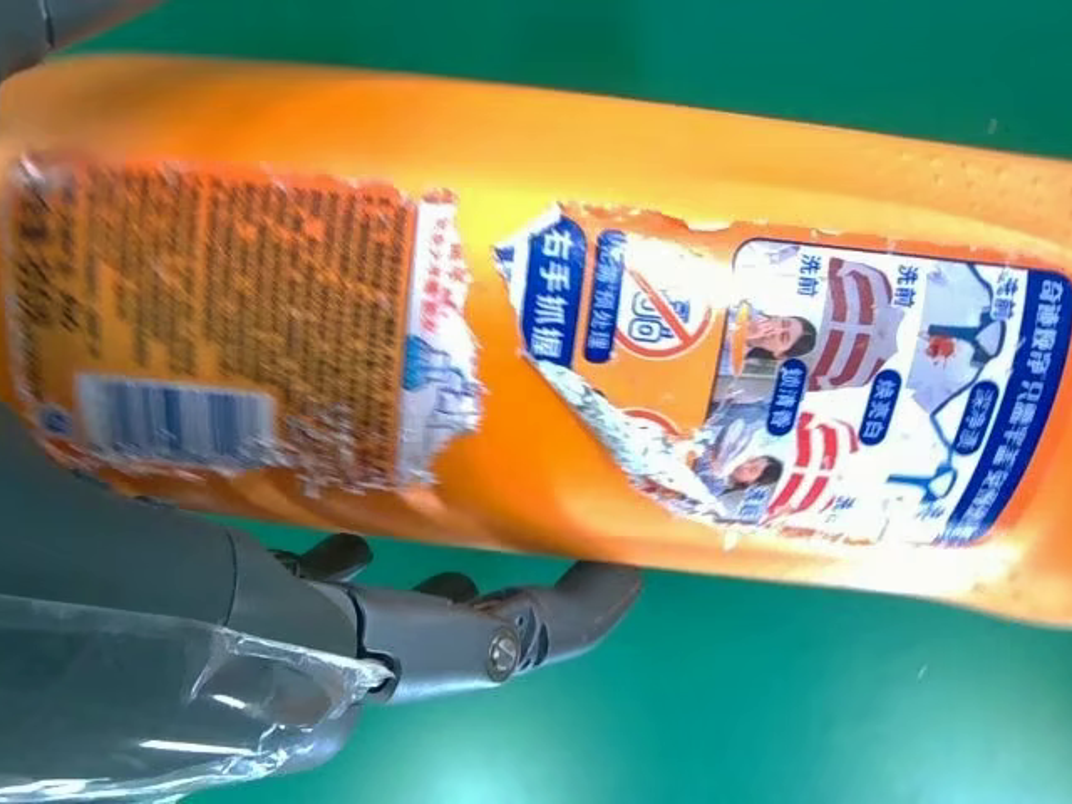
[request] After the wrist spins the camera 180 degrees about its viewing axis, where does the label at pixel (240, 335) appear, left or right?
[reply] right
[request] Rotating the image by a full turn, which half holds the label at pixel (240, 335), right or left?
[reply] left
